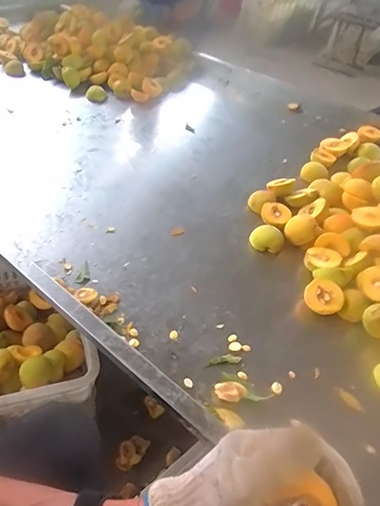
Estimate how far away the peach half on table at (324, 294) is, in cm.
66.3
